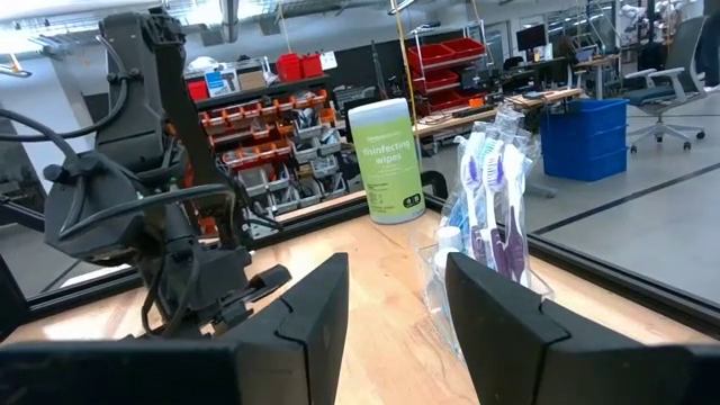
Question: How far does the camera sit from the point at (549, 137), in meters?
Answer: 3.188

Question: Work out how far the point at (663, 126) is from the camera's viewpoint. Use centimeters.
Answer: 339.9

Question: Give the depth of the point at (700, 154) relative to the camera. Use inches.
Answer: 118.6

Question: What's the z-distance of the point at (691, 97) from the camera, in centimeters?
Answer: 316.7

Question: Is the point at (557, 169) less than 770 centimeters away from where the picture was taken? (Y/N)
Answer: Y

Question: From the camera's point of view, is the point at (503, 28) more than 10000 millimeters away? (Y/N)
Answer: N

